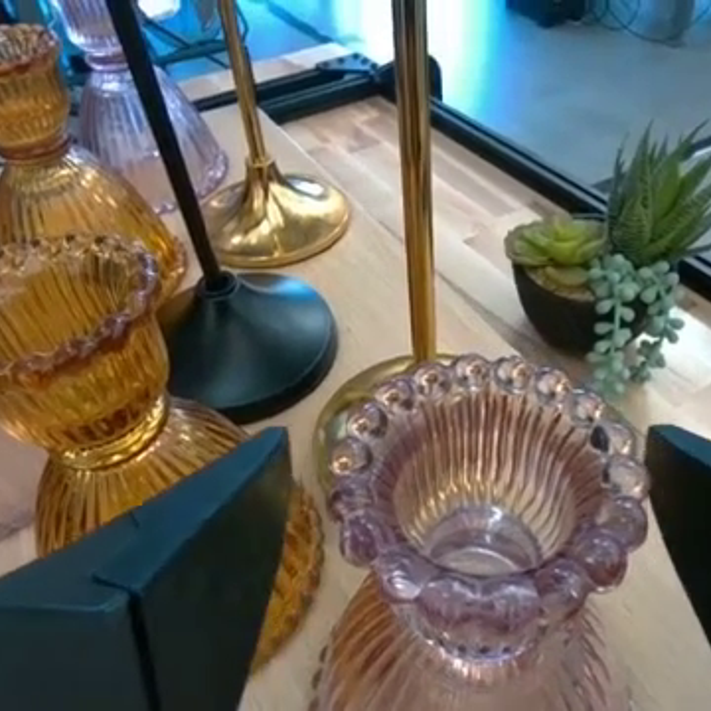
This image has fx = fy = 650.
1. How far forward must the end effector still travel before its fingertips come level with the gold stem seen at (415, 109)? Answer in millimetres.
33 mm
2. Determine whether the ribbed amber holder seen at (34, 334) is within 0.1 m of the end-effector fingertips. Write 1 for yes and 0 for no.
1
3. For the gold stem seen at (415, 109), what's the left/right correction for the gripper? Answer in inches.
left by 0.5 in
